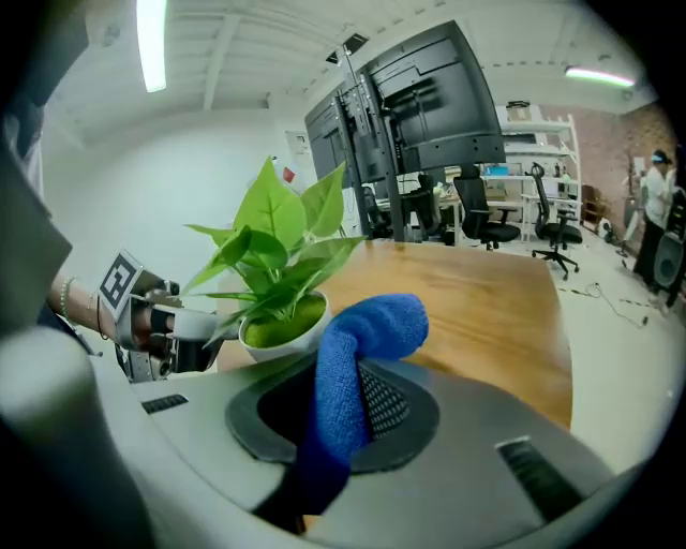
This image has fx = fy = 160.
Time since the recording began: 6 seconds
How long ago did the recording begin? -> 6 seconds ago
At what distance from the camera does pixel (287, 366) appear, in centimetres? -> about 7.9 cm
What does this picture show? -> A gripper holds a blue cloth near a potted green plant on a wooden table, in a room with large screens, office chairs and shelves.
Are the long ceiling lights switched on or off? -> The ceiling lights are switched on.
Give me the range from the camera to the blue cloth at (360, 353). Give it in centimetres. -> about 9.9 cm
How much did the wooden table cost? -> Can't tell from the photo.
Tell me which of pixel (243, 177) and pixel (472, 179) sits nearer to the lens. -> pixel (472, 179)
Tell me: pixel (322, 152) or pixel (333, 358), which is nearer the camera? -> pixel (333, 358)
